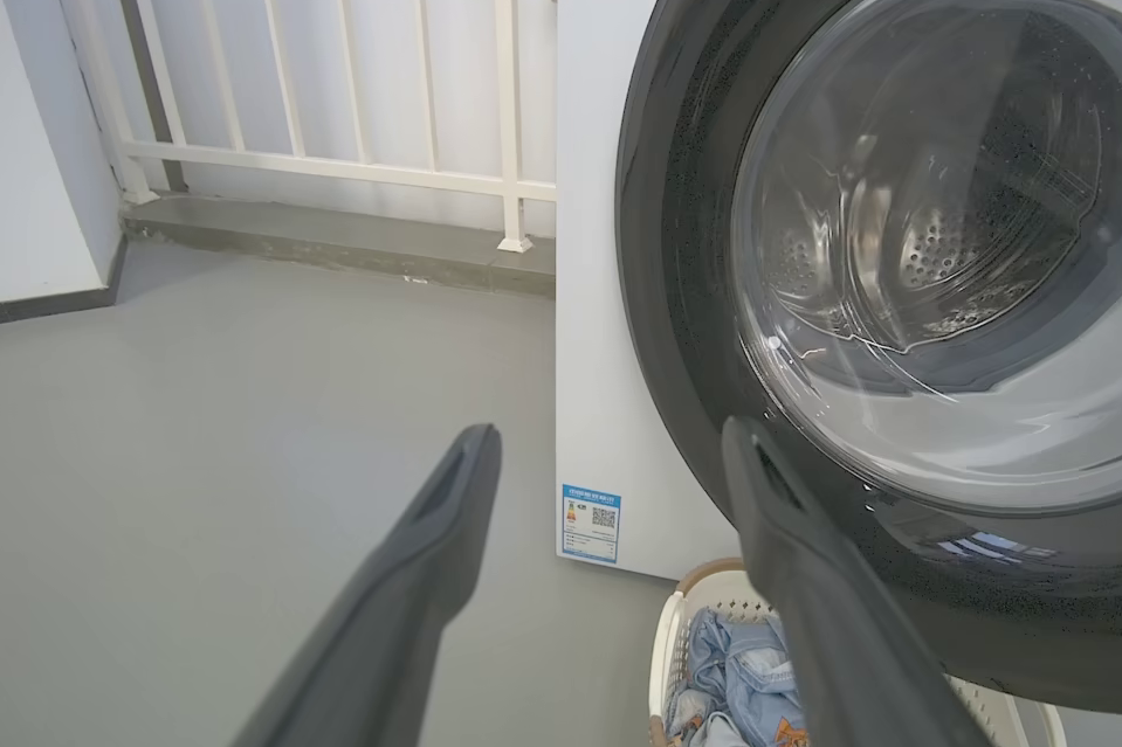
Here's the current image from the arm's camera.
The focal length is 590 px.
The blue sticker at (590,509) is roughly 6.1 centimetres across.
